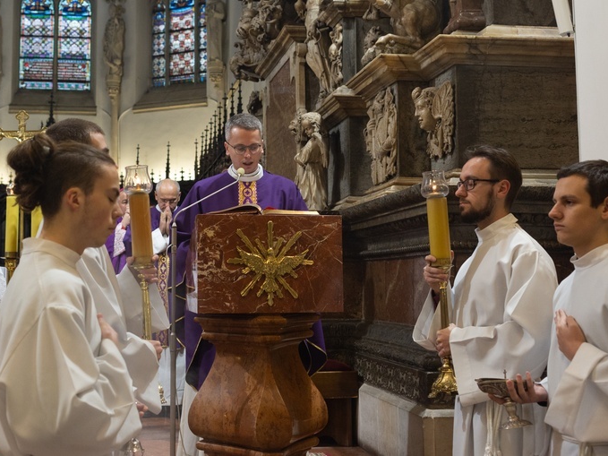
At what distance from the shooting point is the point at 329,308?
11.8ft

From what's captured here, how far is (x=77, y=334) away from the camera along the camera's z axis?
2136mm

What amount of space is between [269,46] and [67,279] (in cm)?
865

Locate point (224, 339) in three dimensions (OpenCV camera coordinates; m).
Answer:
(-0.34, 0.48, 3.68)

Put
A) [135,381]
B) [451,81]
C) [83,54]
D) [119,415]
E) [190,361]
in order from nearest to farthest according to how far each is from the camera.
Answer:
[119,415]
[135,381]
[190,361]
[451,81]
[83,54]

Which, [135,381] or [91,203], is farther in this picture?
[135,381]

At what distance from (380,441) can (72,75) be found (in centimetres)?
1977

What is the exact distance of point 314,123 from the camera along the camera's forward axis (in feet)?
25.5

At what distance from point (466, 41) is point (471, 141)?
662mm

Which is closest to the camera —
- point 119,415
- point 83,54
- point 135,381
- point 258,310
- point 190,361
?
point 119,415

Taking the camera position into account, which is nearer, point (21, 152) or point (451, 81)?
point (21, 152)

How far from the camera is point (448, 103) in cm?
574

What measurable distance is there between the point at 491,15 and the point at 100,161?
4.08 m

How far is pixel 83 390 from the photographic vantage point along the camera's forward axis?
2.10m

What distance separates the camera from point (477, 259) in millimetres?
3529

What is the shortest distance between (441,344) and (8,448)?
1723 mm

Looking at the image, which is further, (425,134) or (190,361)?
(425,134)

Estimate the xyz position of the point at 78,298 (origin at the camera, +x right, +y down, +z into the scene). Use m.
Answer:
(-0.58, 0.18, 2.21)

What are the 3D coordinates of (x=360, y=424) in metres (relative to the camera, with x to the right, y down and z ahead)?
(0.41, 1.42, 6.15)

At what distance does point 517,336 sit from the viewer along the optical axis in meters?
3.23

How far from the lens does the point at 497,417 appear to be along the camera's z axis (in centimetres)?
329

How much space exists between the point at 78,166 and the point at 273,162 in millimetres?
8360

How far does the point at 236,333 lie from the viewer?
3632 mm
